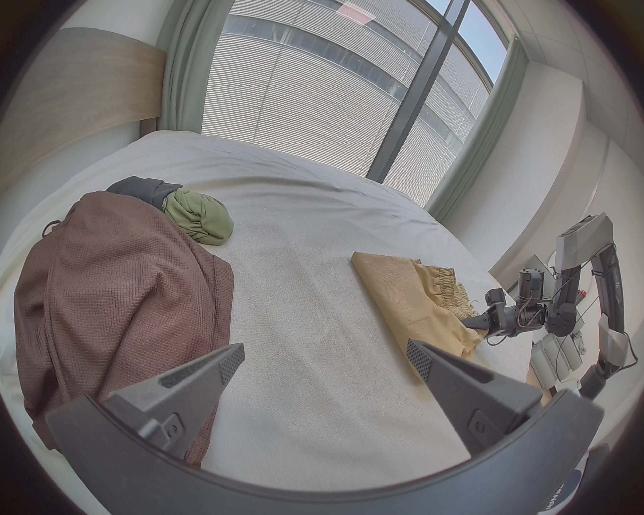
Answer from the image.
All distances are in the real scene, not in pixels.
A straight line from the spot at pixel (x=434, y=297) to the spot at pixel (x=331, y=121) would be 127.7 cm long.
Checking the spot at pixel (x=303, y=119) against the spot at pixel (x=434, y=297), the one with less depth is the spot at pixel (x=434, y=297).
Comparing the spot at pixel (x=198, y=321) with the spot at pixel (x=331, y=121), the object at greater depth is the spot at pixel (x=331, y=121).
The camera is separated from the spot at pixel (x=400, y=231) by 59.1 cm.
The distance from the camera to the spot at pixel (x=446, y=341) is 19.7 cm.
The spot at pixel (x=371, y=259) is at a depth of 32.2 cm.
